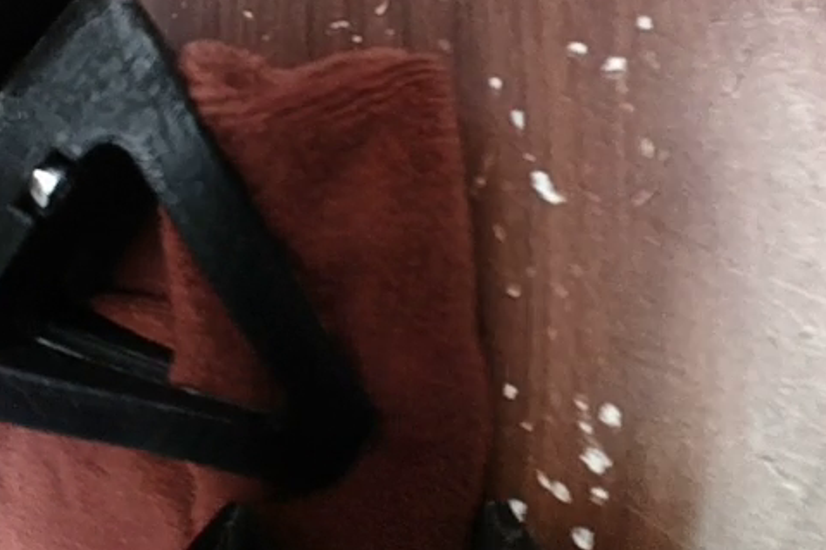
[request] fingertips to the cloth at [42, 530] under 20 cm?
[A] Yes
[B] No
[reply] [A]
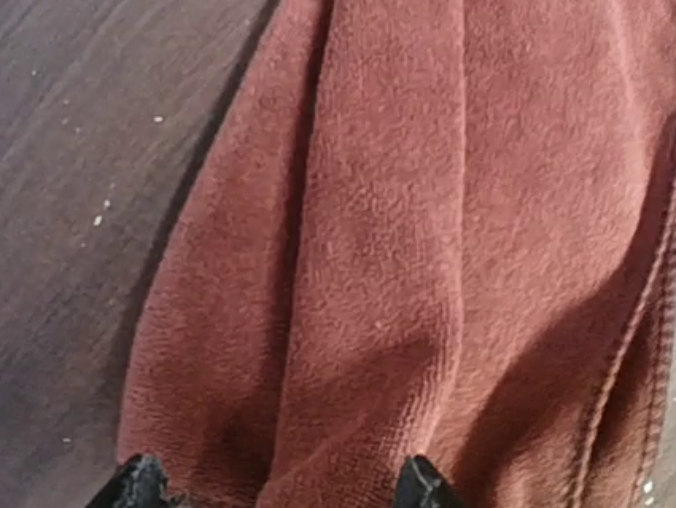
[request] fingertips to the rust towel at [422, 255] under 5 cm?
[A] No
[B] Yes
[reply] [A]
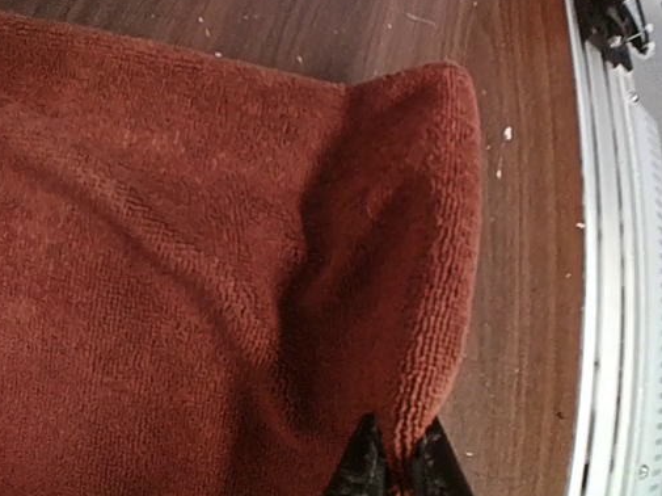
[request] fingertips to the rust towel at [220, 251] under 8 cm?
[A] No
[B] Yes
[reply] [B]
